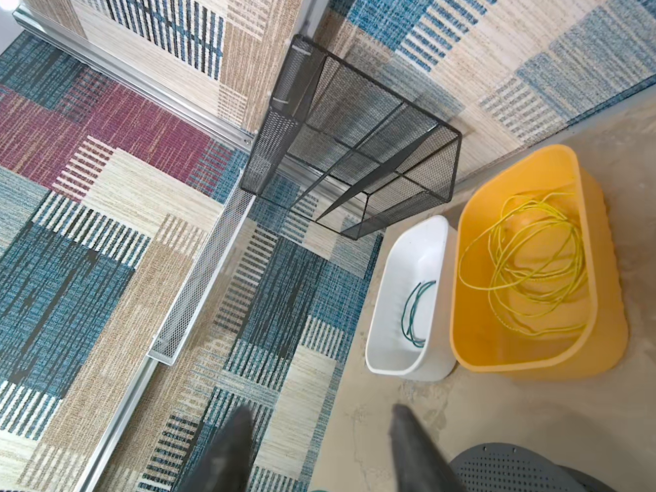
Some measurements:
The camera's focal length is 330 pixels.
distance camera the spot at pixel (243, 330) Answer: I'd estimate 776 millimetres.
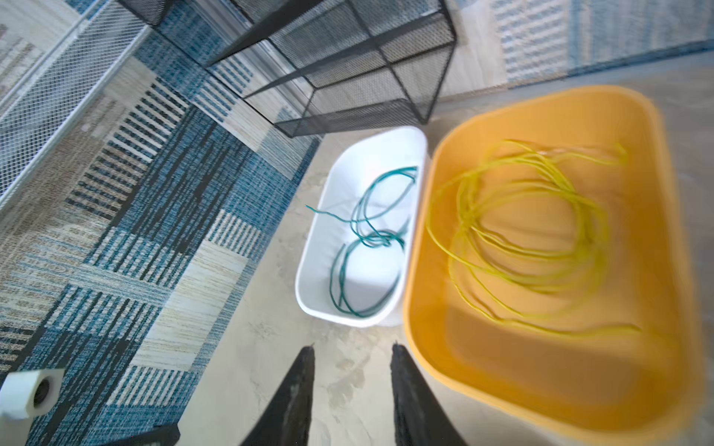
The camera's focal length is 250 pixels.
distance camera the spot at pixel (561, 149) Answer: I'd estimate 254 millimetres.
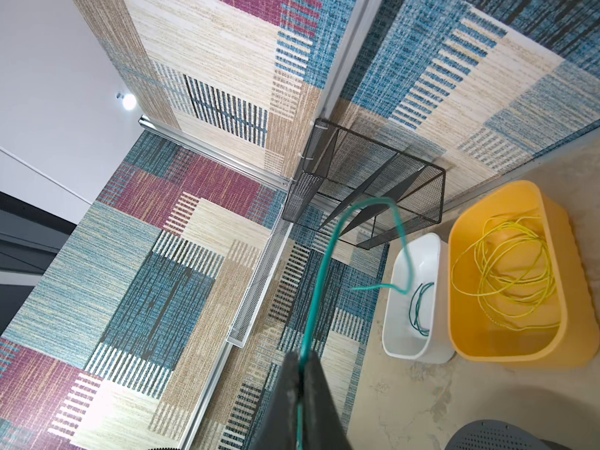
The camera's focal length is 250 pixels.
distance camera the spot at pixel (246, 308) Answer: I'd estimate 753 millimetres.
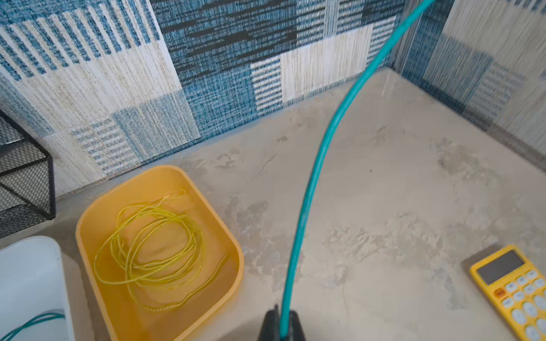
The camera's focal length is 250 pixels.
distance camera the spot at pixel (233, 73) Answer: I'd estimate 522 millimetres.
